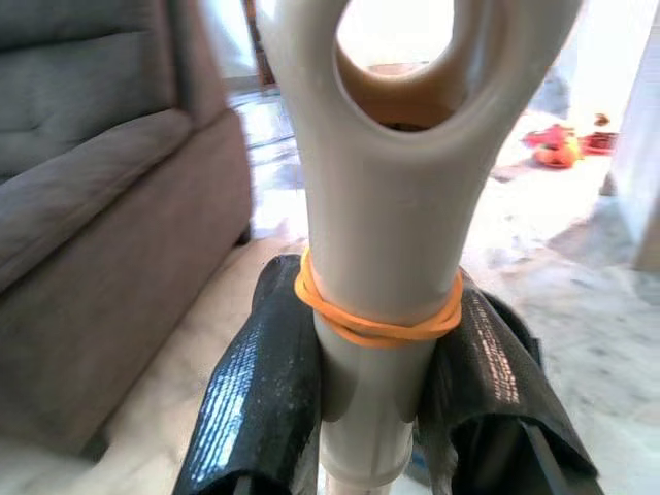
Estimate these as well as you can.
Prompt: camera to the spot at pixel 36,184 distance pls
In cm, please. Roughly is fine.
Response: About 84 cm.

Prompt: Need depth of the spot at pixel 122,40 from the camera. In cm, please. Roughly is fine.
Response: I'd estimate 96 cm.

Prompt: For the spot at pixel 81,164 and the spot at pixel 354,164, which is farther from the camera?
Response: It would be the spot at pixel 81,164.

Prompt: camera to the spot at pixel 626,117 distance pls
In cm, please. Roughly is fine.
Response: Approximately 126 cm.

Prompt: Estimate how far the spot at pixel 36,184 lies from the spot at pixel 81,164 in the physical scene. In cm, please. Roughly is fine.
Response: Around 9 cm.

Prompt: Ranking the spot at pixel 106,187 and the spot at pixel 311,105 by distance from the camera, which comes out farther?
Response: The spot at pixel 106,187 lies farther out.

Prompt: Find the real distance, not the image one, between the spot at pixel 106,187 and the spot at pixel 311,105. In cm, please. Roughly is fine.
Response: I'd say 93 cm.

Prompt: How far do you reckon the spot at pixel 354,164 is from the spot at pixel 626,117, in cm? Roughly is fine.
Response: Close to 152 cm.

